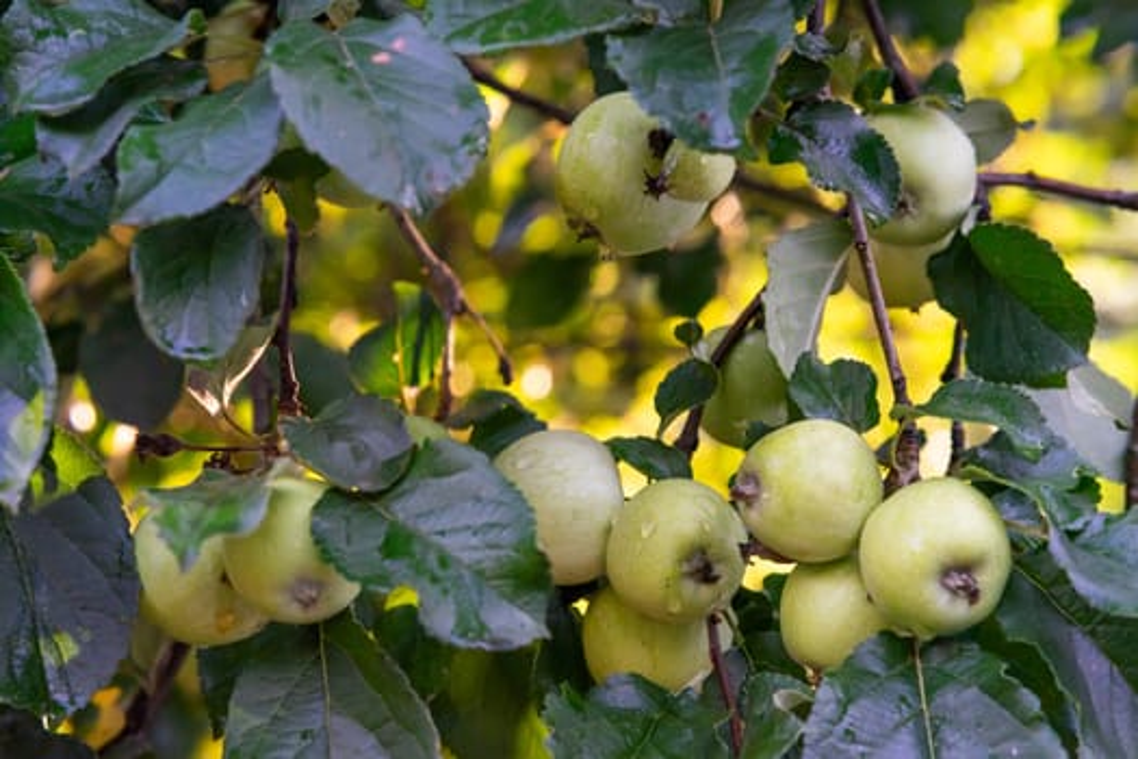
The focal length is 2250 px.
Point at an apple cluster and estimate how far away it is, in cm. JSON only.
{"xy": [865, 543], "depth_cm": 83.6}
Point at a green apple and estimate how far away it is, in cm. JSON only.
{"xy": [618, 181], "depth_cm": 91.6}
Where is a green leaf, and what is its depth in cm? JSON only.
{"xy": [447, 547], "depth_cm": 80.1}
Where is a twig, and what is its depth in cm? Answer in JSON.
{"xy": [891, 356], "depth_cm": 90.0}
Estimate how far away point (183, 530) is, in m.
0.77
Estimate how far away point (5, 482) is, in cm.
75.9
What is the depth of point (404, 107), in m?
0.78
